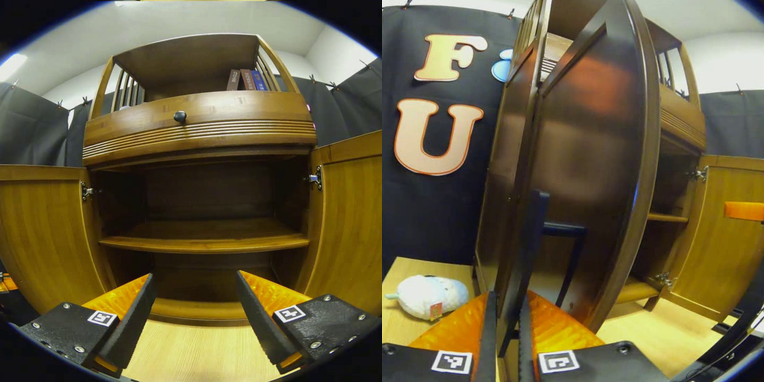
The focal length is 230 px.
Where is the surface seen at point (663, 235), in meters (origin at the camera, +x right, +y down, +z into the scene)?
(0.321, 0.167, 0.707)

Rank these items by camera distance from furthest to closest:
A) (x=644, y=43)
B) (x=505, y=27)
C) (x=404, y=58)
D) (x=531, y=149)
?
(x=505, y=27)
(x=404, y=58)
(x=531, y=149)
(x=644, y=43)

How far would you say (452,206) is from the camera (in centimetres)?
73.1

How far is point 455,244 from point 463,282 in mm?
217

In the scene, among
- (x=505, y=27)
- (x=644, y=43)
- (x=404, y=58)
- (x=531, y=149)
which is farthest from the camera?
(x=505, y=27)

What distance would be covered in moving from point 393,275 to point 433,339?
0.685 metres

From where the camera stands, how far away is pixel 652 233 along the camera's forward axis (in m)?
0.756

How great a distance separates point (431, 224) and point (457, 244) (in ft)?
0.460

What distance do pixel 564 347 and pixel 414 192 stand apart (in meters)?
0.812

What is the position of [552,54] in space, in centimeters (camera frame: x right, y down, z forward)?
(-1.8, -29.9, 35.6)

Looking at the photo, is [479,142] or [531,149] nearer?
[531,149]

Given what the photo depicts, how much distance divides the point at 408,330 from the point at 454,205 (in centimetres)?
54.7

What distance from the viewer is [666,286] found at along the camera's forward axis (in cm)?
62.2

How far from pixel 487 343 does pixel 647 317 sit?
0.712 metres

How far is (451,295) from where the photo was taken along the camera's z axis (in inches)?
16.27

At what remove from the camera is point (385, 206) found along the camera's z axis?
0.604 metres

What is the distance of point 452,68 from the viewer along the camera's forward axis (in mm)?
654

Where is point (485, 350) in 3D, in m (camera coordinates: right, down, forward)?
(-0.031, 0.080, 0.068)

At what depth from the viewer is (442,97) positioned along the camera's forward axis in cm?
64.9

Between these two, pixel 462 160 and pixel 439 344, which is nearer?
pixel 439 344

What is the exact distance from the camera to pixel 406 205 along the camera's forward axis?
0.646 metres

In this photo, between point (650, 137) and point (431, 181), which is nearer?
point (650, 137)

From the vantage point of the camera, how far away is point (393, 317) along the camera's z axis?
30.2cm
